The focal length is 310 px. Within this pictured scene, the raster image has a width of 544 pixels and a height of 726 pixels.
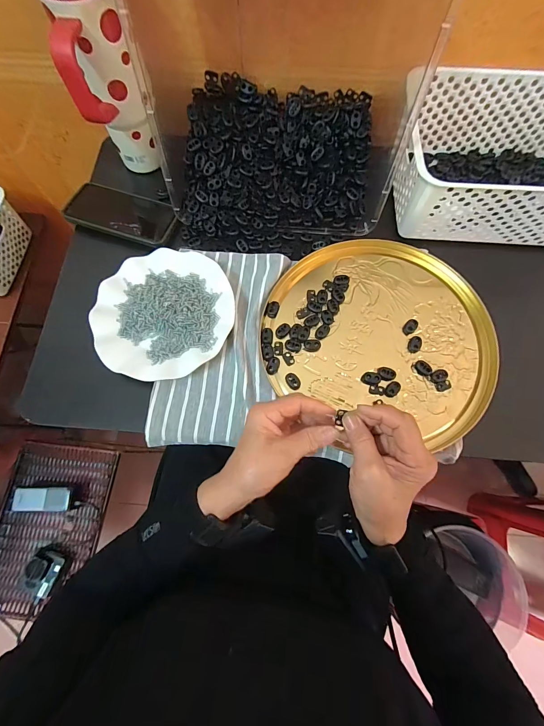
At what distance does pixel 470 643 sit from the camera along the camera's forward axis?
0.965 ft

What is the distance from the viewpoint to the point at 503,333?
0.63m

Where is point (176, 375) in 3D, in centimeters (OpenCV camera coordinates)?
(-12.2, 1.5, 39.6)

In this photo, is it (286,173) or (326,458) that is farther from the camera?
(286,173)

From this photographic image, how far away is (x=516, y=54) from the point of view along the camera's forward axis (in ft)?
1.38

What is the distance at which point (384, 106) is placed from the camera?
443 millimetres

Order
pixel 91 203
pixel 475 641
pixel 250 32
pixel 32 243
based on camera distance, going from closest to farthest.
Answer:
pixel 475 641, pixel 250 32, pixel 91 203, pixel 32 243

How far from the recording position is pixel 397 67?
411 mm

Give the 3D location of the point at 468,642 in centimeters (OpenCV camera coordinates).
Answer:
(18.1, 25.7, 29.5)

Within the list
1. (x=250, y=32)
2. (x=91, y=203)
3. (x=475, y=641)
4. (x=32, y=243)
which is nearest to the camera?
(x=475, y=641)

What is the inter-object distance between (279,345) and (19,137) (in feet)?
2.23

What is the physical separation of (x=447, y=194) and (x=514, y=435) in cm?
47.5

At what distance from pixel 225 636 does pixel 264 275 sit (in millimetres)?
414

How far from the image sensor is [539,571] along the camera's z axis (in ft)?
3.56

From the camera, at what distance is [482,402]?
0.39 m

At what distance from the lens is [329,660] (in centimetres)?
31.8

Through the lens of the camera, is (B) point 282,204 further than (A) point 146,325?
Yes

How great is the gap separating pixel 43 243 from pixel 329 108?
0.70 meters

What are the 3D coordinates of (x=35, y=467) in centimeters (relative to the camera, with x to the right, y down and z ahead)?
(-58.9, 25.6, 76.9)

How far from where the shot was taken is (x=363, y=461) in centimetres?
28.3

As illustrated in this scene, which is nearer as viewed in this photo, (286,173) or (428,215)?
(428,215)

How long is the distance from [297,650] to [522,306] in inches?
25.90

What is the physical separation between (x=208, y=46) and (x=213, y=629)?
703 mm
